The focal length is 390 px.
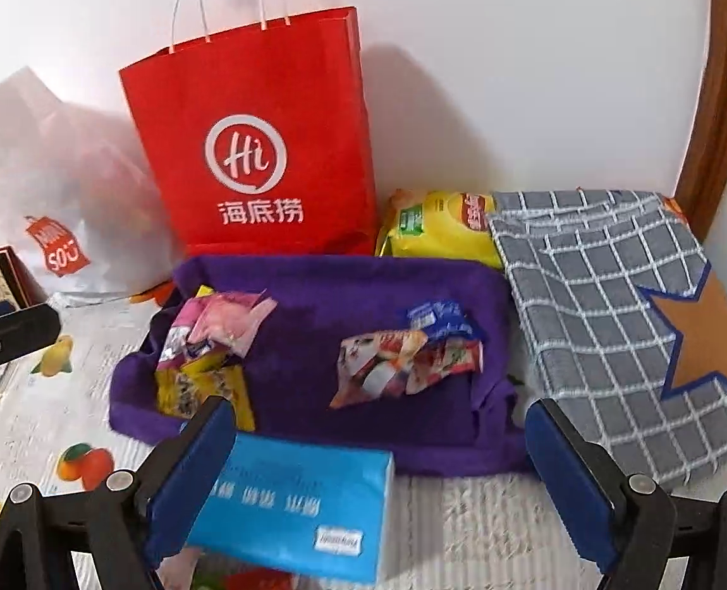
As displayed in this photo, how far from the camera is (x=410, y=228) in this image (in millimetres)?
410

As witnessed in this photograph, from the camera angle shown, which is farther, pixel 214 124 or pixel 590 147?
pixel 590 147

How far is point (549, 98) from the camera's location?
15.12 inches

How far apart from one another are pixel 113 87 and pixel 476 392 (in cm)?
56.0

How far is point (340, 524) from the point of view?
0.643 feet

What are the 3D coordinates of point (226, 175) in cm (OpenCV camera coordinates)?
(-13.6, -11.8, 35.6)

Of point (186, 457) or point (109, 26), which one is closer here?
point (186, 457)

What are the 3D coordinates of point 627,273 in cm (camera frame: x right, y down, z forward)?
(28.0, -2.3, 34.6)

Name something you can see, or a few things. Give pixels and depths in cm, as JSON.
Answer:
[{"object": "blue tissue pack", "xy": [298, 510], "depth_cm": 20.3}, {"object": "red paper bag", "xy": [260, 143], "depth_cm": 32.9}, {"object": "purple fabric tray", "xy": [310, 427], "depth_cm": 30.3}, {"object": "star", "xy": [711, 341], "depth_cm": 26.7}, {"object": "white-orange packet", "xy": [405, 364], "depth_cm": 27.6}, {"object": "yellow chips bag", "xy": [437, 225], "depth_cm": 41.1}]

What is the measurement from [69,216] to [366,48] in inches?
14.81

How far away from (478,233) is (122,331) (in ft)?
1.406

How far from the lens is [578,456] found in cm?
7.6

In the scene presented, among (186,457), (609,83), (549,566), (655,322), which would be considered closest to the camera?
(186,457)

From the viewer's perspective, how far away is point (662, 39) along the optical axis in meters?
0.294

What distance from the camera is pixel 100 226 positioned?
1.176ft

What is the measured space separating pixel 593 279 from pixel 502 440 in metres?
0.211

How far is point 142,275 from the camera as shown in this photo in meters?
0.428

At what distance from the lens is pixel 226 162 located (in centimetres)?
34.5
